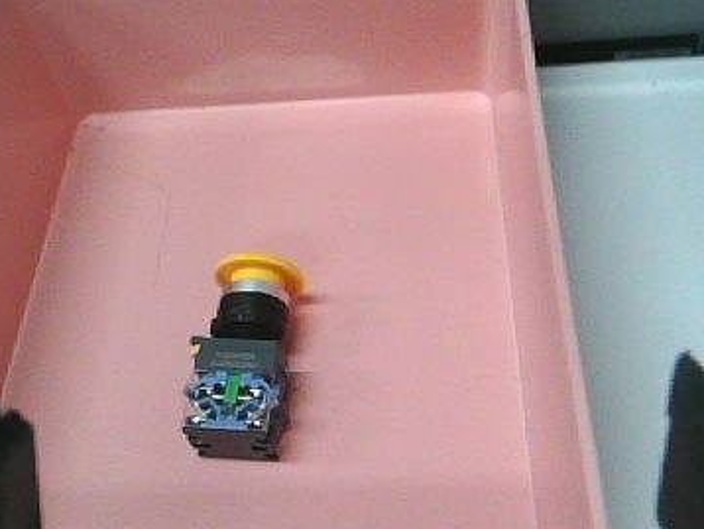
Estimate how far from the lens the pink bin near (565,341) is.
~11.4in
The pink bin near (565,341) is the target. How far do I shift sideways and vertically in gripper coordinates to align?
right 2.7in / down 2.8in
